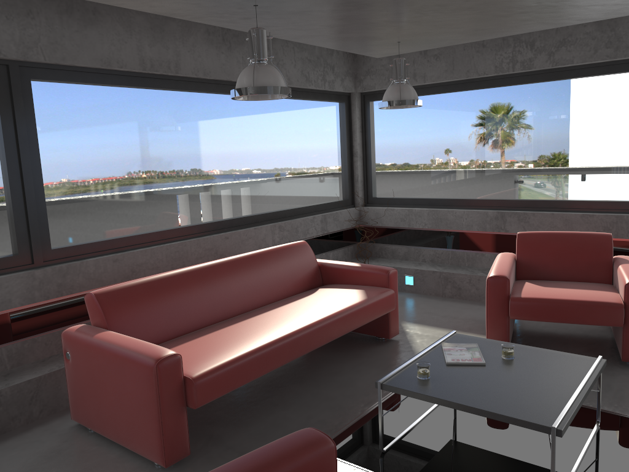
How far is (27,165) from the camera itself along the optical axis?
3955 millimetres

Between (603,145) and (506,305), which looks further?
(603,145)

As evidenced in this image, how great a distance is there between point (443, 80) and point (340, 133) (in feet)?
4.85

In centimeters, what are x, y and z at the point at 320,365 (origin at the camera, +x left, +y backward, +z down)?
(-5, -443, 106)

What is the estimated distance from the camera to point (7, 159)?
3.87 metres

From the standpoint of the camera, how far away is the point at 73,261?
4.26 metres

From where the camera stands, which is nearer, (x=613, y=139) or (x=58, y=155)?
(x=58, y=155)

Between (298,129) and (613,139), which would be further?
(298,129)

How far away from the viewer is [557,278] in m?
4.89

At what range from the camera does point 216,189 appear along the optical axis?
5.48 metres

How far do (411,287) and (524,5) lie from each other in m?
3.56

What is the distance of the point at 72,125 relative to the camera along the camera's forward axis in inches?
168

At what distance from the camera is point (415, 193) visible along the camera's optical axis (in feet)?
22.8

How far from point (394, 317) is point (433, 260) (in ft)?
6.66

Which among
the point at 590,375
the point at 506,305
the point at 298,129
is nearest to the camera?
the point at 590,375

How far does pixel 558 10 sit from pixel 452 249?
3189 millimetres

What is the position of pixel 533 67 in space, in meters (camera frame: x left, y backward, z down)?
(-2.28, -5.67, -1.75)

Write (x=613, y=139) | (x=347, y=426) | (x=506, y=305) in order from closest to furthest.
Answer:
1. (x=347, y=426)
2. (x=506, y=305)
3. (x=613, y=139)

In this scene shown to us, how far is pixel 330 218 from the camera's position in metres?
6.77

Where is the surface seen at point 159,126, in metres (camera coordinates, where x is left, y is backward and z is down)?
(1.40, -4.91, -0.99)

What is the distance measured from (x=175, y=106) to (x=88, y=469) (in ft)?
10.4

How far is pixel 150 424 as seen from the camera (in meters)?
2.99

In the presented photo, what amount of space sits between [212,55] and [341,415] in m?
3.48
